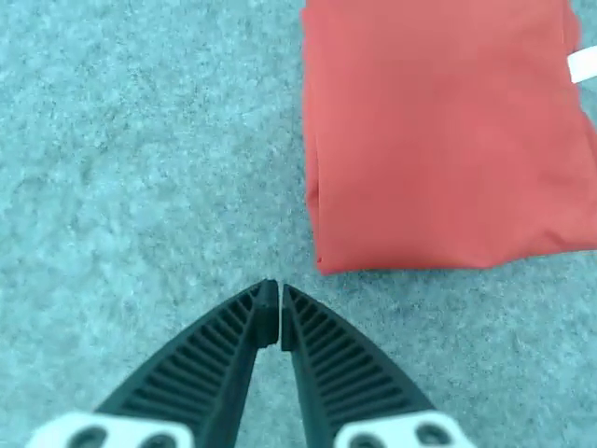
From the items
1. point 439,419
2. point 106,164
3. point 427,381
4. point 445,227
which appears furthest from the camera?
point 106,164

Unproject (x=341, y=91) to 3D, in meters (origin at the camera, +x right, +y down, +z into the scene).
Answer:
(0.014, -0.055, 0.175)

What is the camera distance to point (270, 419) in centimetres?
20.8

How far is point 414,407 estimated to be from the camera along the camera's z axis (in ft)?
0.269

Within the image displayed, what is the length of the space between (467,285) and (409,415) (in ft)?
0.499

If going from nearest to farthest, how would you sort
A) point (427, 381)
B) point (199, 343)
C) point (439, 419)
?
point (439, 419)
point (199, 343)
point (427, 381)

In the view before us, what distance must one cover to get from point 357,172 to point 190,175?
0.356ft

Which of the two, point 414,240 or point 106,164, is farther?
point 106,164

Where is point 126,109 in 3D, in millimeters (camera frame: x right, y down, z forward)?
(-107, -68, 249)

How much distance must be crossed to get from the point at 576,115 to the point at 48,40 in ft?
0.979

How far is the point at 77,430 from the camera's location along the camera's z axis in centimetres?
7.1

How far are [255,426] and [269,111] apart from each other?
0.167 meters

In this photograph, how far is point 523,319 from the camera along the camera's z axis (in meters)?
0.209

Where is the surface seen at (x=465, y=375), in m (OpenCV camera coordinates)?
(0.077, 0.074, 0.207)

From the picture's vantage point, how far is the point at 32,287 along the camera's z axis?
0.759 feet

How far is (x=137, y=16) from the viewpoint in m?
0.264

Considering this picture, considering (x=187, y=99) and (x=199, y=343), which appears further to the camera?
(x=187, y=99)

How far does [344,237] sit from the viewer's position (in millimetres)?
173

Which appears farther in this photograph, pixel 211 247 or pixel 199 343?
pixel 211 247

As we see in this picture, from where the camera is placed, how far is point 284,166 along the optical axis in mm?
234

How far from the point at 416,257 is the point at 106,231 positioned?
169mm

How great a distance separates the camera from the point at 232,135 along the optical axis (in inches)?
9.44

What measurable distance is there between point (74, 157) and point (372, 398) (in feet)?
0.759
